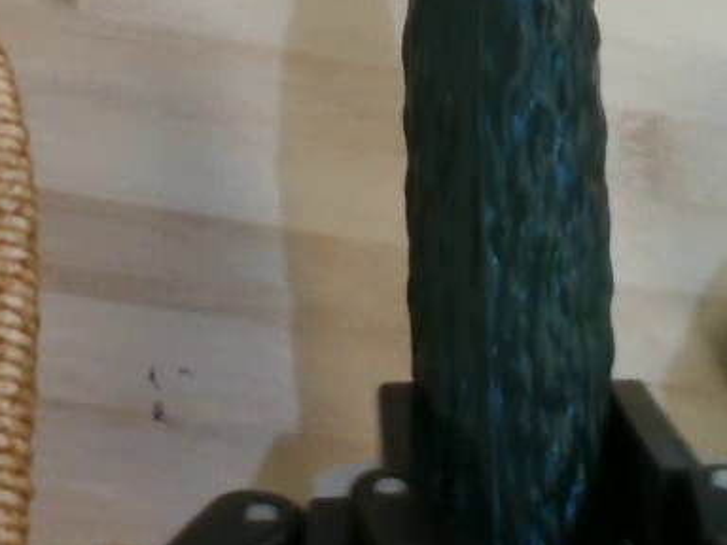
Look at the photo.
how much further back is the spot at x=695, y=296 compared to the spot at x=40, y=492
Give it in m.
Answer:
0.042 meters, approximately.
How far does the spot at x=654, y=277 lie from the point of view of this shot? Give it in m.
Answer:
Looks like 0.278 meters.
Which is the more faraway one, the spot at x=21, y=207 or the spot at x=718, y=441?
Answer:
The spot at x=718, y=441, it's more distant.
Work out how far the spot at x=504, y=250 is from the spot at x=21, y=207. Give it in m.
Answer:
Approximately 0.077 meters.
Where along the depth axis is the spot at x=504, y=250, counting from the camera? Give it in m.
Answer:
That's 0.162 meters.
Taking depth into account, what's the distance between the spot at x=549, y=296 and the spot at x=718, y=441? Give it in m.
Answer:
Around 0.122 meters.
